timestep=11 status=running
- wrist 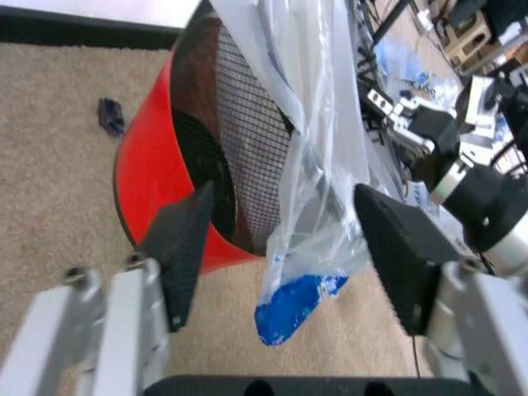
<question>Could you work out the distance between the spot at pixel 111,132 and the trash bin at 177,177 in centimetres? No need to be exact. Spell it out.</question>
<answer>thirty-two centimetres</answer>
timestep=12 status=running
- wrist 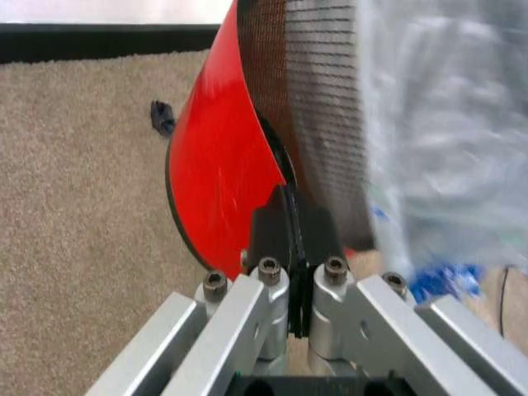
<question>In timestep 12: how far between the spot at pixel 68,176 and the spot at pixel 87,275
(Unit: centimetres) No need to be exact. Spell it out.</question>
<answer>eleven centimetres</answer>
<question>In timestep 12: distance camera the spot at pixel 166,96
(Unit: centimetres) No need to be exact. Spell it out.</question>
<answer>fifty-one centimetres</answer>
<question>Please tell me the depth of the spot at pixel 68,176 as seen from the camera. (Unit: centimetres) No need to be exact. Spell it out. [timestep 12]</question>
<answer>thirty-nine centimetres</answer>
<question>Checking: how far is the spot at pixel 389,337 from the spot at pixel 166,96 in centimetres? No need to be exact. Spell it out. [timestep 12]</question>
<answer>fifty-two centimetres</answer>
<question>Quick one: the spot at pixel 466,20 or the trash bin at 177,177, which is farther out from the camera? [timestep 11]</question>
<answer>the spot at pixel 466,20</answer>
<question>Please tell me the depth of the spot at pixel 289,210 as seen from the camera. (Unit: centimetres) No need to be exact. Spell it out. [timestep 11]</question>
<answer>fifteen centimetres</answer>
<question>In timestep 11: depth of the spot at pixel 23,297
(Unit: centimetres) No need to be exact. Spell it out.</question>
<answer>thirty-four centimetres</answer>
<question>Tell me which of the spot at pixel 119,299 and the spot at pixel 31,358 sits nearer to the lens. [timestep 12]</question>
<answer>the spot at pixel 31,358</answer>
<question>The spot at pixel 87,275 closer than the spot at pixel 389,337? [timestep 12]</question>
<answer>no</answer>
